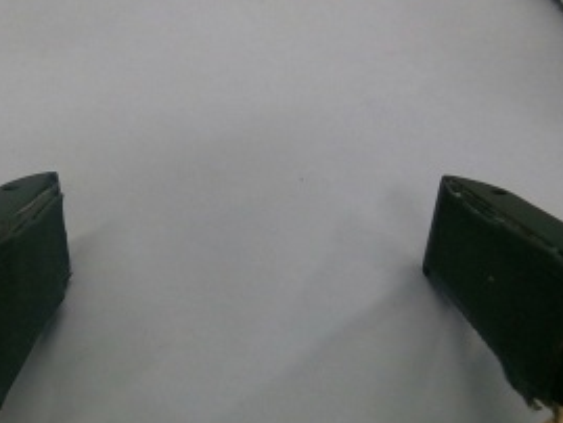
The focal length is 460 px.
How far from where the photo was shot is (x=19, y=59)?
132mm

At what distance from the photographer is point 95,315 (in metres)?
0.092

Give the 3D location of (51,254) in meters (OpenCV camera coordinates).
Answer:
(-0.042, 0.008, 0.078)

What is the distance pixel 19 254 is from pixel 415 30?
0.147 meters

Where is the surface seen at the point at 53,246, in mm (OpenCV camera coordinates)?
(-42, 6, 79)

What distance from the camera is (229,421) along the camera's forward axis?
8.5cm

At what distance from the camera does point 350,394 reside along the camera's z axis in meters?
0.091

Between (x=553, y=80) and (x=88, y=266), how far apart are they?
0.496 feet

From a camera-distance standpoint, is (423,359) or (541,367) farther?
(423,359)

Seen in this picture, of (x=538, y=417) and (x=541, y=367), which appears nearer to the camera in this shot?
(x=541, y=367)

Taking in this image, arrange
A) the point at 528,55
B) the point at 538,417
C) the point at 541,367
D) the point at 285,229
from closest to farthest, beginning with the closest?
the point at 541,367, the point at 538,417, the point at 285,229, the point at 528,55

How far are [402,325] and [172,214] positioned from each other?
5.8cm

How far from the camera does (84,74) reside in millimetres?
132

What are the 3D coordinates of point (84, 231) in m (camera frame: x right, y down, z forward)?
(-0.047, 0.005, 0.102)

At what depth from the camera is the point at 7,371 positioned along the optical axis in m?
0.063

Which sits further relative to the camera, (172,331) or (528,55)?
(528,55)

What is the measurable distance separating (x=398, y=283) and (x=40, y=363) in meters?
0.078

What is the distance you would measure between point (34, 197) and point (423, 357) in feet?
0.270

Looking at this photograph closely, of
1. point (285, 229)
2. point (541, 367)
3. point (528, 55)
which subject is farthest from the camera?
point (528, 55)

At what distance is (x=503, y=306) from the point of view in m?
0.075

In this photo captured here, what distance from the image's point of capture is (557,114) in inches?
5.80

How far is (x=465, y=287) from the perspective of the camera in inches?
3.33

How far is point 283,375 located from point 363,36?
11.7 cm
